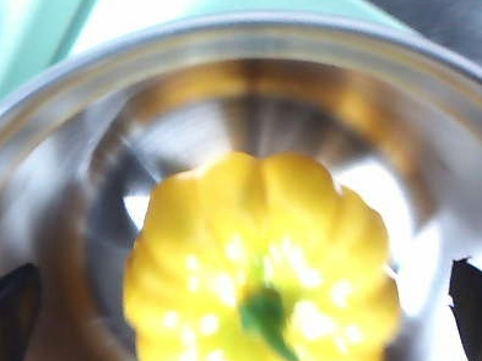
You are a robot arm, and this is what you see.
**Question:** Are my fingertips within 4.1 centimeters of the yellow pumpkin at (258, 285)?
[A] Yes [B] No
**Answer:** A

